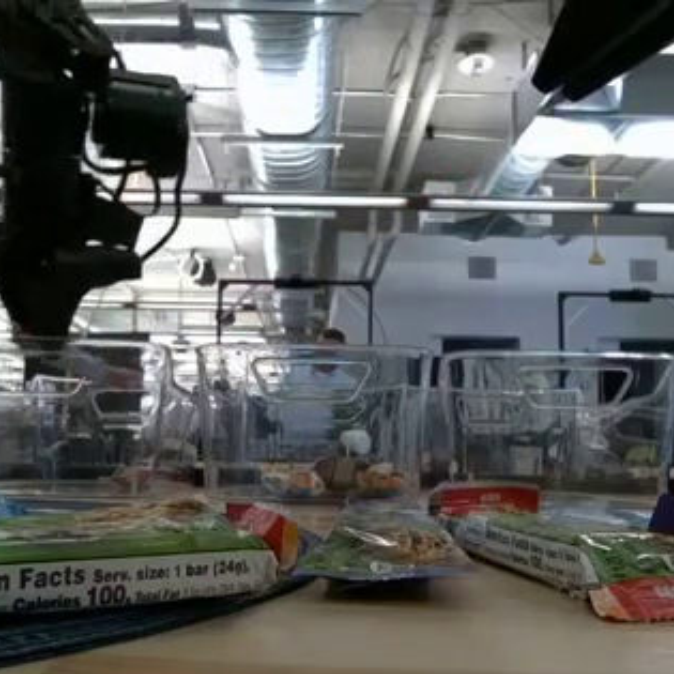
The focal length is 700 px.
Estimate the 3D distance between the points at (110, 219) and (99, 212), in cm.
1.5
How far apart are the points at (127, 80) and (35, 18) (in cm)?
7.5
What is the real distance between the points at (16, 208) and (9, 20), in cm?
12.6
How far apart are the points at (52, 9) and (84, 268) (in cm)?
18.6
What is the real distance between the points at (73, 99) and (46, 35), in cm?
4.5
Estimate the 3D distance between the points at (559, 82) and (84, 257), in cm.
30.7
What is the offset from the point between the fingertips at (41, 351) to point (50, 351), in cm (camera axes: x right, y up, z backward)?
1.1, -0.1, 1.2
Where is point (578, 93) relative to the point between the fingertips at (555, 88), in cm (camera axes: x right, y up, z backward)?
1.9, 0.5, -1.7
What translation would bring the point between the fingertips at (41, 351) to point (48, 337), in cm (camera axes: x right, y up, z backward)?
1.3, 1.1, 2.2
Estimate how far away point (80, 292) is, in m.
0.54
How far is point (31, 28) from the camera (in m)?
0.48
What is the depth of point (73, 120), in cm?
50.5
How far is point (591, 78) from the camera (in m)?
0.38
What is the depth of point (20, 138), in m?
0.49
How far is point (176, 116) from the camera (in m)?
0.53
